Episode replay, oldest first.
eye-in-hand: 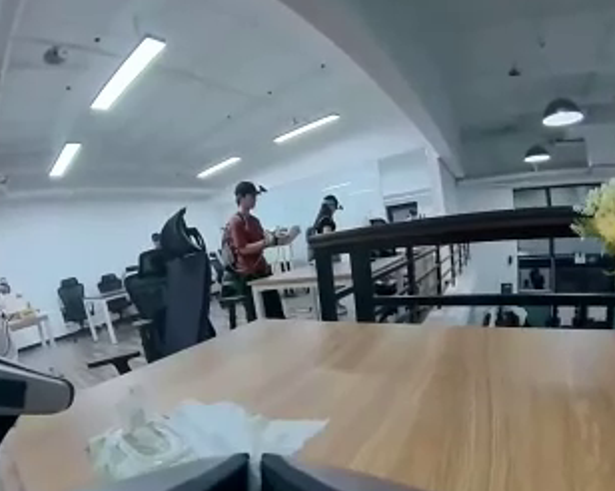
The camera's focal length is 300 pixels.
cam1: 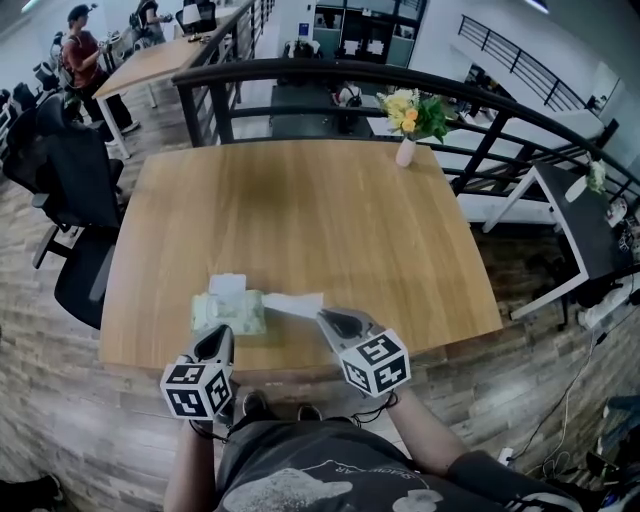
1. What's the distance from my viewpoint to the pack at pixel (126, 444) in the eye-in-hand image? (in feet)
The depth is 0.7 feet.
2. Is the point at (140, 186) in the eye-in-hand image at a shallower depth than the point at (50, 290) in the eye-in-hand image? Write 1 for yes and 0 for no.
0
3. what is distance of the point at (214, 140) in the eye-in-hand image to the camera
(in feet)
19.9 feet or so.
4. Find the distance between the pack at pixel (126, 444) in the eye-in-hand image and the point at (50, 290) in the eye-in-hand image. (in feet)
Approximately 19.8 feet.
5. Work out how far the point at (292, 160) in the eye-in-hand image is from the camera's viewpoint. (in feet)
Roughly 19.8 feet from the viewpoint.
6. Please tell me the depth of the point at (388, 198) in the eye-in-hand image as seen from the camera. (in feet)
That's 18.3 feet.
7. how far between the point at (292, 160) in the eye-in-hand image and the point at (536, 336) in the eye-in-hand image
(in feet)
Straight line: 19.2 feet.
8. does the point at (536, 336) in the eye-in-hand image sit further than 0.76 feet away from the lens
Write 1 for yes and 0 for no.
1
